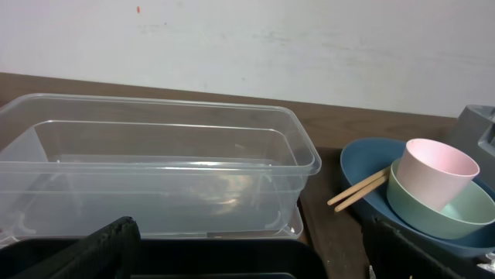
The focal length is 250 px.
Tell me the sideways offset of the pink cup relative to the end effector.

21 cm to the right.

How far is the dark-blue plate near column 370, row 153 from me, looking through this camera?

Approx. 40 cm.

Should the jaws be shifted right to match up with the dark-blue plate?

Yes.

how much further does the gripper need to advance to be level with the pink cup

Approx. 16 cm.

left or right of the jaws: the mint-green bowl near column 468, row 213

Right.

how far forward along the approach axis is the mint-green bowl relative to the finger tips

Approx. 17 cm.

